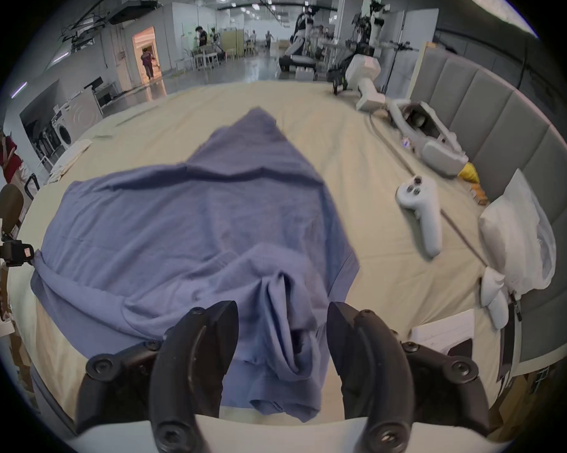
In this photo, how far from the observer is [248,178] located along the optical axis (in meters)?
0.233

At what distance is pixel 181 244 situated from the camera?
0.589 ft

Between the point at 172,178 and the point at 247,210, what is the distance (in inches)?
5.11

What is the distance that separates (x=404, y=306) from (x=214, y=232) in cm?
23.1

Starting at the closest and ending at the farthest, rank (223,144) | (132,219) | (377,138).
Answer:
1. (132,219)
2. (223,144)
3. (377,138)

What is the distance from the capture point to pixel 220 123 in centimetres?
32.1

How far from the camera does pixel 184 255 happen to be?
0.569 feet

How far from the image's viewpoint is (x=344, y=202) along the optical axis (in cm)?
22.2

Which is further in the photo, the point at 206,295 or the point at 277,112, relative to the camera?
the point at 277,112

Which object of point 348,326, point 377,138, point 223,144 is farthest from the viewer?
point 377,138

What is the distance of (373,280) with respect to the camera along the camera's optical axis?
0.170 meters

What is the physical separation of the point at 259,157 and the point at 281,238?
0.134 meters

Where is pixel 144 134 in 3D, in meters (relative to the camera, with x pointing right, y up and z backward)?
(-0.360, 0.238, -0.320)

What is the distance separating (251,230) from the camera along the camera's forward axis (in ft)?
0.639

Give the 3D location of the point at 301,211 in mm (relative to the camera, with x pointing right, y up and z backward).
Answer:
(21, 18, -210)

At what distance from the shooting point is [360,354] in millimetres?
61

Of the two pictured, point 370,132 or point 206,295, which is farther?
point 370,132

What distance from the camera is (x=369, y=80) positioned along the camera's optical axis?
1.253 ft

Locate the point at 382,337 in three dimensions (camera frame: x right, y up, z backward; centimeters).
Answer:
(4.3, -4.9, -5.9)

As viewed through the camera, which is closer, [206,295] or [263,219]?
[206,295]

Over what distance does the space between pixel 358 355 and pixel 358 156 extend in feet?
0.991

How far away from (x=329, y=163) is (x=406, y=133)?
0.256m

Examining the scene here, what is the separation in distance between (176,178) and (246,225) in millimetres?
135
